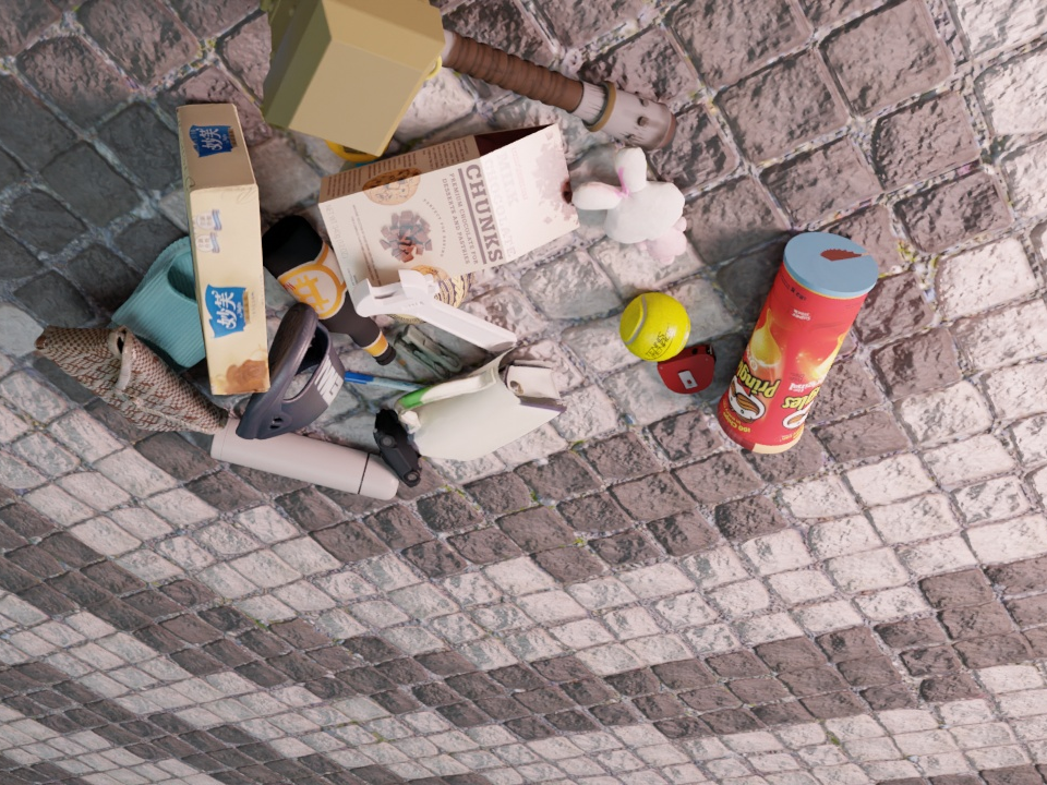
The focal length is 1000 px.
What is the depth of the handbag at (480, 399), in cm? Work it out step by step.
Edge pixels: (409, 440), (552, 379)
Physical size ~ 16.0 cm
Apparent size = sqrt((552 - 409)**2 + (440 - 379)**2) = 155 px
Distance from the camera = focal length * physical size / apparent size = 1000 * 16.0 / 155 = 103.2 cm
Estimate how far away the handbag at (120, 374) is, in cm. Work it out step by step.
Edge pixels: (64, 327), (206, 434)
Physical size ~ 18.9 cm
Apparent size = sqrt((206 - 64)**2 + (434 - 327)**2) = 178 px
Distance from the camera = focal length * physical size / apparent size = 1000 * 18.9 / 178 = 106.2 cm
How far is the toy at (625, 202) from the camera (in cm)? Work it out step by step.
Edge pixels: (590, 180), (667, 264)
Physical size ~ 10.0 cm
Apparent size = sqrt((667 - 590)**2 + (264 - 180)**2) = 114 px
Distance from the camera = focal length * physical size / apparent size = 1000 * 10.0 / 114 = 87.7 cm
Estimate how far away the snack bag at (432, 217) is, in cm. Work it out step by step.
Edge pixels: (328, 238), (568, 179)
Physical size ~ 21.3 cm
Apparent size = sqrt((568 - 328)**2 + (238 - 179)**2) = 247 px
Distance from the camera = focal length * physical size / apparent size = 1000 * 21.3 / 247 = 86.2 cm
